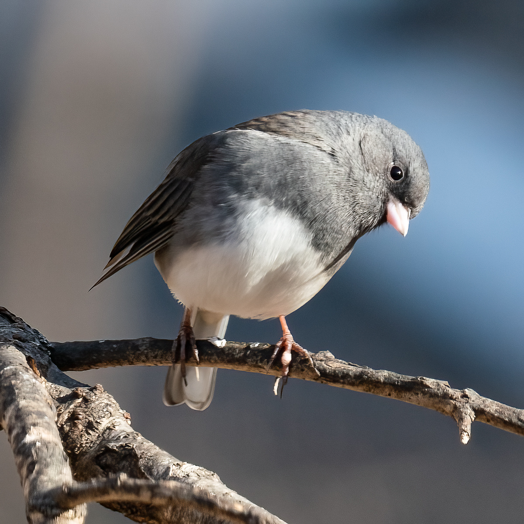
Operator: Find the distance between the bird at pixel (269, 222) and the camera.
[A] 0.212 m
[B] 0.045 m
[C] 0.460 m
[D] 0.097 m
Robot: [A]
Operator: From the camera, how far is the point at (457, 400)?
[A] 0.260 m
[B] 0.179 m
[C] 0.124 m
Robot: [B]
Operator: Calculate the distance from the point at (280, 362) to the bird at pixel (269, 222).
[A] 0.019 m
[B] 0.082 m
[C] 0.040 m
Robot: [C]
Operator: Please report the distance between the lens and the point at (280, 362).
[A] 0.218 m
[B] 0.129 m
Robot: [A]
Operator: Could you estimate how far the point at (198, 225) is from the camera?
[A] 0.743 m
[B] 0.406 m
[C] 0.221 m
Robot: [C]
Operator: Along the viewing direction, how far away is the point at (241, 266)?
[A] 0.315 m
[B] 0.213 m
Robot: [B]
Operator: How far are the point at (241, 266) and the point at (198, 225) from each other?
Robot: 0.019 m
